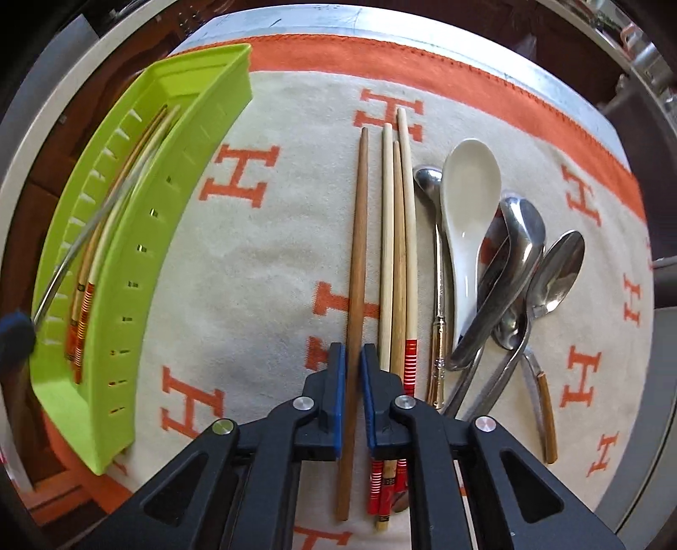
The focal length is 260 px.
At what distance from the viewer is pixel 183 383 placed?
0.409 feet

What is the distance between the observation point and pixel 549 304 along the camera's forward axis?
4.97 inches

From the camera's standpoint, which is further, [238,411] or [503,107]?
[503,107]

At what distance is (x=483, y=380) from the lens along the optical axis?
5.04 inches

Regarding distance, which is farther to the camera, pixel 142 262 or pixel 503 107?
pixel 503 107

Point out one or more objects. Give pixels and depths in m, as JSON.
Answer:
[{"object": "cream cloth", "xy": [254, 275], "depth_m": 0.133}, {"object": "gold handle", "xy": [438, 296], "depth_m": 0.132}, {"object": "white ceramic spoon", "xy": [466, 203], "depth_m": 0.126}, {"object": "brown wooden chopstick", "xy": [359, 254], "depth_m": 0.133}]

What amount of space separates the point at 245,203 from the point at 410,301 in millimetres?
109

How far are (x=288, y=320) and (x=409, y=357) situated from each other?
64 mm

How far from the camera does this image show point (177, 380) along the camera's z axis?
12.5 centimetres

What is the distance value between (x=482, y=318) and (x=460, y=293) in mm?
18

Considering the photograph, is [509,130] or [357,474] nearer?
[357,474]

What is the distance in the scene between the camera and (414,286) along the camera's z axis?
0.130 m

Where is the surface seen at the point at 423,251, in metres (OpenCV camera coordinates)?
(0.040, -0.022, 0.137)

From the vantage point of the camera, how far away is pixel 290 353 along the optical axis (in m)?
0.129

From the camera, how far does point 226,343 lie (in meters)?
0.128

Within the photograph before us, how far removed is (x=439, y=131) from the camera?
0.147 meters

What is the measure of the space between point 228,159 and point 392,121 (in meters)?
0.113

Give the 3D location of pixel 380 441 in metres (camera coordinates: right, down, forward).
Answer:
(0.009, 0.045, 0.069)
